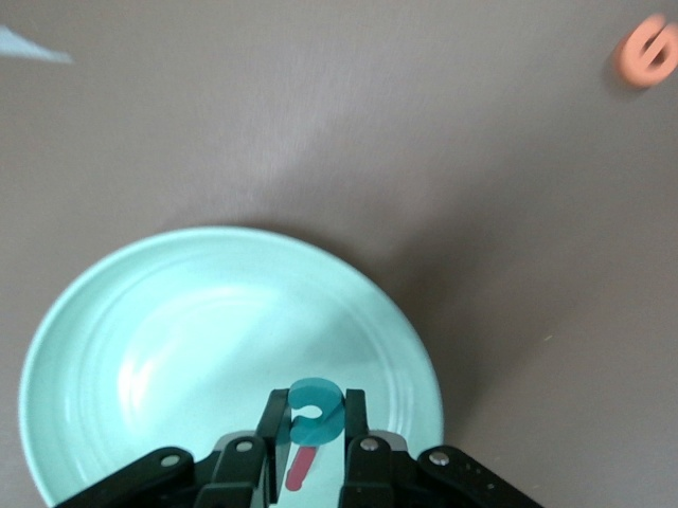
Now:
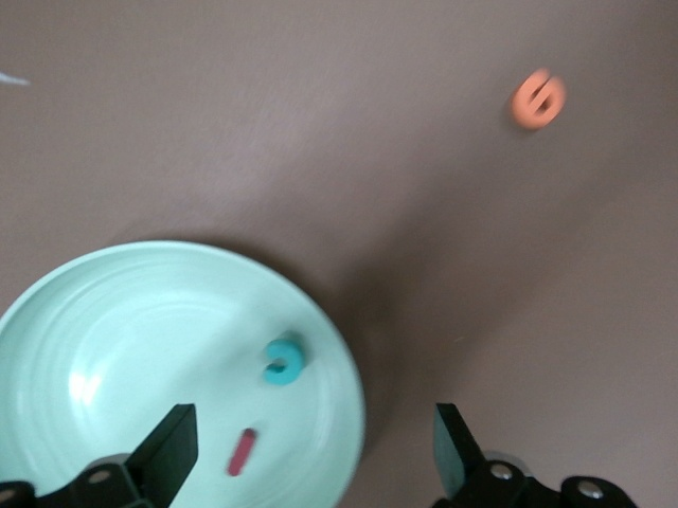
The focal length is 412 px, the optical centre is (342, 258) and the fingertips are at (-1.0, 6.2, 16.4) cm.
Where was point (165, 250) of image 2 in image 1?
[217, 238]
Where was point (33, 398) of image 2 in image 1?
[81, 402]
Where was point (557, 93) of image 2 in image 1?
[675, 42]
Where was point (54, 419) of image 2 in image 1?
[103, 424]
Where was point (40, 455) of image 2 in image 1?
[89, 463]
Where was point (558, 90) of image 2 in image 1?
[675, 39]
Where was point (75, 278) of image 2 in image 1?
[123, 272]
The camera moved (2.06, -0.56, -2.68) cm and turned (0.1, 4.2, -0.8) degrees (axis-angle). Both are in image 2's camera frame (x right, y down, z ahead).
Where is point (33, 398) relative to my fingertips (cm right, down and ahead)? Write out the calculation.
In image 1: (81, 402)
Lens distortion: small
Corrected for the turn = (81, 402) rotated by (-0.1, -4.2, 0.8) degrees = (34, 406)
Disparity in y = 406 - 398 = 8 px, too small to triangulate
Depth by eye ≈ 22.2 cm
Right of the camera ≈ -16.9 cm
Down from the camera ≈ 7.6 cm
From the fingertips = (right, down, depth) - fingertips = (-16.9, 7.6, 22.2) - (-1.0, 6.2, 16.4) = (-15.9, 1.4, 5.8) cm
Is that point where the fingertips would close? no
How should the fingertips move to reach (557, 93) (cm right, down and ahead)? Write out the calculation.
In image 1: (675, 42)
Lens distortion: small
Corrected for the turn = (675, 42) rotated by (-0.1, -4.2, 0.8) degrees = (630, 59)
Disparity in x = 630 - 557 = 73 px
Pixels from centre = 630 - 342 = 288 px
Depth = (focal length × move right - pixels from centre × move ahead) / disparity = (412 × 2.06 - 288 × (-2.68)) / 73 = (848.72 - (-771.84)) / 73 = 1620.56 / 73 = 22.2 cm
Right of the camera ≈ 11.8 cm
Down from the camera ≈ -9.0 cm
From the fingertips = (right, down, depth) - fingertips = (11.8, -9.0, 22.2) - (-1.0, 6.2, 16.4) = (12.8, -15.2, 5.8) cm
Is that point where the fingertips would close? no
